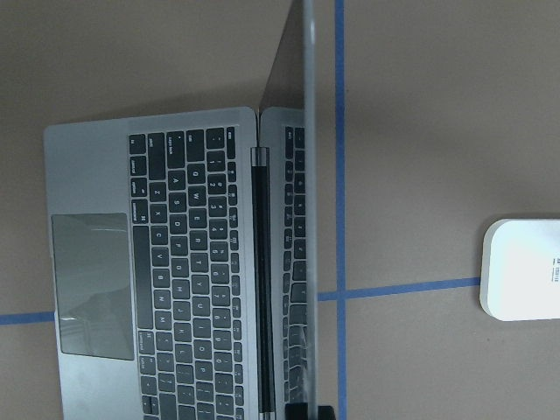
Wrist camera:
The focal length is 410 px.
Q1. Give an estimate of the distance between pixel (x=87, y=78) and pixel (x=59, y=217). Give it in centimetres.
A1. 13.9 centimetres

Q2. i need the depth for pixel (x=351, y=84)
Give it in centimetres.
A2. 43.7 centimetres

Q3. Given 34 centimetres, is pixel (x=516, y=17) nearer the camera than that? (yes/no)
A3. No

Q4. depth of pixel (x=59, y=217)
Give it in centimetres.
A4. 39.9 centimetres

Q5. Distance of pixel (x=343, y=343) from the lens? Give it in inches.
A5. 17.7 inches

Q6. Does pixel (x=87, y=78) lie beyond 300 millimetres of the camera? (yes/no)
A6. Yes

